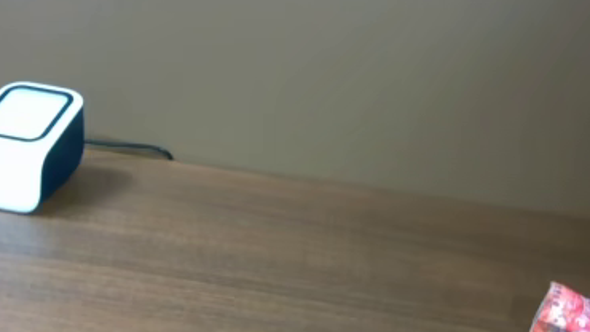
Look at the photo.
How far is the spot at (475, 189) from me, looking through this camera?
Around 65.0 cm.
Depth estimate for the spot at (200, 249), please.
That's 45.8 cm.
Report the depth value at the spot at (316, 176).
64.3 cm, roughly.
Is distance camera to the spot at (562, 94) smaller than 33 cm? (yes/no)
No
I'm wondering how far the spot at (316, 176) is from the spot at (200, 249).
Estimated: 22.5 cm.
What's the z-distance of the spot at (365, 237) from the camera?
About 52.3 cm from the camera.
